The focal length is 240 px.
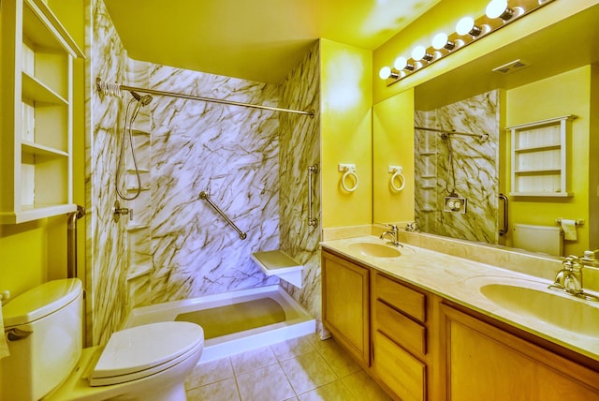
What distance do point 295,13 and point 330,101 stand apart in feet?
2.19

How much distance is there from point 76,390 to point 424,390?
1.55 metres

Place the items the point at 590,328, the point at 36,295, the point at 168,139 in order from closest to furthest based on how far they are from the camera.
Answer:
the point at 590,328
the point at 36,295
the point at 168,139

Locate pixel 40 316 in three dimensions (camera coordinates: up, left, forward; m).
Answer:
(-0.45, 1.00, 0.92)

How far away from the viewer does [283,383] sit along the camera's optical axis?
1597 mm

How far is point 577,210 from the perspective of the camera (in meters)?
1.09

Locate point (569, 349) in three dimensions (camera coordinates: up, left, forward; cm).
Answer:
(-44, -79, 69)

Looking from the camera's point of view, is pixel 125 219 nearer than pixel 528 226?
No

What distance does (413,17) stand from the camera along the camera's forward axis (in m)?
1.76

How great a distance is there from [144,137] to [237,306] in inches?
78.2

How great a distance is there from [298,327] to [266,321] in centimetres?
35

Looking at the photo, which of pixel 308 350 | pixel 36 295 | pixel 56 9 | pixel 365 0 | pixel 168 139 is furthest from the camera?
pixel 168 139

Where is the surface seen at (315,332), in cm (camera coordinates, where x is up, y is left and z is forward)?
(-119, -15, 214)

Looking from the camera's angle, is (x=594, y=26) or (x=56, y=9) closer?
(x=594, y=26)

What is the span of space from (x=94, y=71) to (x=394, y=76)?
209 cm

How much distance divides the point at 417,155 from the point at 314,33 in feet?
4.24

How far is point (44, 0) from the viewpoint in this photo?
3.76ft

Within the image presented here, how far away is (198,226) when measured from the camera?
8.52 ft

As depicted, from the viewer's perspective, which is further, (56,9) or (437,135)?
(437,135)

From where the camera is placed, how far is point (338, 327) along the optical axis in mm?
1834

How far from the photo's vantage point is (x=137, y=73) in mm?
2350

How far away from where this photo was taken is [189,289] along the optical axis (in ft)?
8.43

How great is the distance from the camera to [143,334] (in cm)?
133
